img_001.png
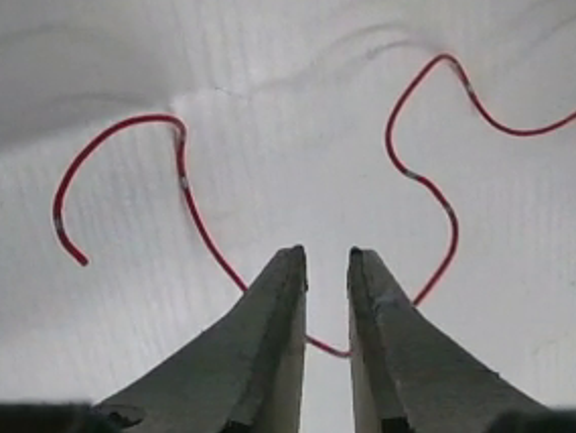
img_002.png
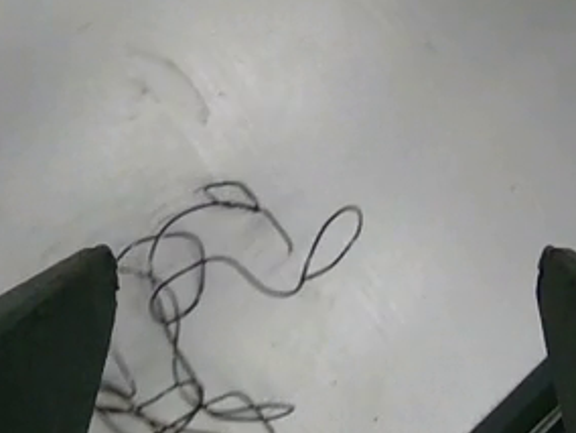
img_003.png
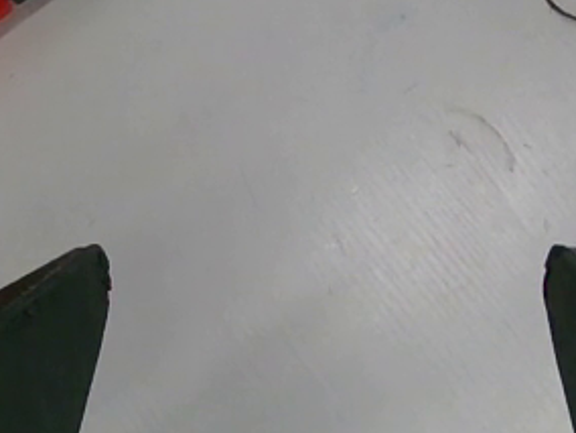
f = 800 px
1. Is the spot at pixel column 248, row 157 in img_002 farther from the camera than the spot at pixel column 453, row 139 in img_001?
yep
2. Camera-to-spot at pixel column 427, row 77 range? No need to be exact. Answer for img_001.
about 0.20 metres
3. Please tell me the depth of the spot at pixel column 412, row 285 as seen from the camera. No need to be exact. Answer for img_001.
about 0.24 metres
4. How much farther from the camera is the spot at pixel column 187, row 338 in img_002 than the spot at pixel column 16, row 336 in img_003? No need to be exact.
0.25 metres
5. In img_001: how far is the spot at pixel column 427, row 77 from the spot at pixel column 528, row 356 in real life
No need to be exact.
about 0.13 metres
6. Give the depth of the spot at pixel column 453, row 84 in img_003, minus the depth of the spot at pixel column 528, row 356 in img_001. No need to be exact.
0.12 metres
